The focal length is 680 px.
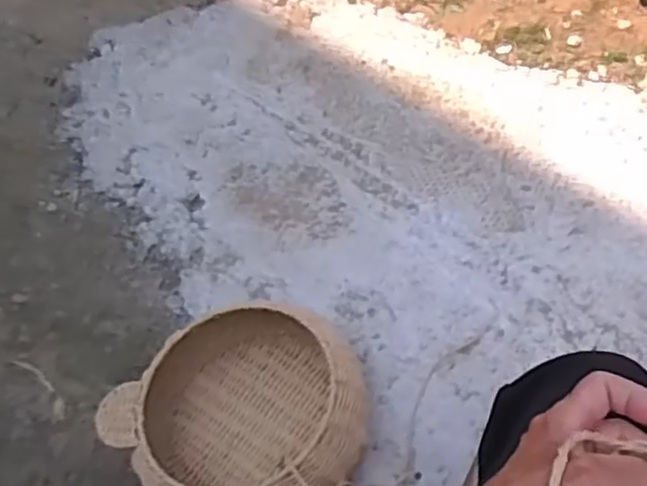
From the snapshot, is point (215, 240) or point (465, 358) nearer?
point (465, 358)

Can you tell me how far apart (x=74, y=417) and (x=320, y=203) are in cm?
53.1

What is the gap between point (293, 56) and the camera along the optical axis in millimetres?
1547

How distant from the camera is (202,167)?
1.33 m

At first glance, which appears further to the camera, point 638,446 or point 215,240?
point 215,240

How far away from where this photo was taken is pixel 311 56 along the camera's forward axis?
1541mm

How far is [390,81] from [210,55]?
1.385 feet

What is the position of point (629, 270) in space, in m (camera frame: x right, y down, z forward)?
(0.510, 0.045, 1.099)

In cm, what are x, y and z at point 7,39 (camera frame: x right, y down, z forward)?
(-71.6, -46.4, 160.2)

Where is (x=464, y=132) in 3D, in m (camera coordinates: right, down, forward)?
(0.286, -0.224, 1.353)

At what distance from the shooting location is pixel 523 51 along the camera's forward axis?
1543mm

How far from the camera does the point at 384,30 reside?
1.61 meters

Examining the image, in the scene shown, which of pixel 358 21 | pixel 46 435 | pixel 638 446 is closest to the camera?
pixel 638 446

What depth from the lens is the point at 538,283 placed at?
1.09 meters

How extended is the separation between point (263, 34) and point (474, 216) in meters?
0.73

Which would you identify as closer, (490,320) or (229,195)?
(490,320)

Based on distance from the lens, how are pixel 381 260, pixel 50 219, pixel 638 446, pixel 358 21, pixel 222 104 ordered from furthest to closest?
pixel 358 21 > pixel 222 104 > pixel 50 219 > pixel 381 260 > pixel 638 446

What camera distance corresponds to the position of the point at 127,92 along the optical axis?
1.50m

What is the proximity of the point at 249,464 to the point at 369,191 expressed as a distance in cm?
54.2

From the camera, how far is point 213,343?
1017 mm

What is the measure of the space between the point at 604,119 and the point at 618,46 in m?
0.29

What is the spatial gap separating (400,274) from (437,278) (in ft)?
0.20

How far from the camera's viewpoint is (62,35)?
5.687 ft
